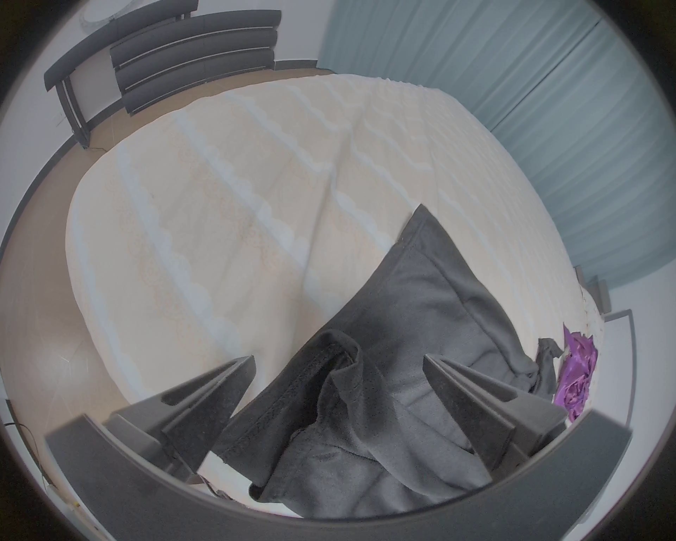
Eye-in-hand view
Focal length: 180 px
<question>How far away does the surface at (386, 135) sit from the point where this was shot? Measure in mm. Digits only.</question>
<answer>229</answer>
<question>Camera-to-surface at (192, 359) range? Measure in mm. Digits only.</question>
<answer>91</answer>
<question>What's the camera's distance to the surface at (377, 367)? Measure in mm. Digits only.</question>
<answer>115</answer>
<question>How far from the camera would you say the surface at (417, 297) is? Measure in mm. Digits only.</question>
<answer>142</answer>
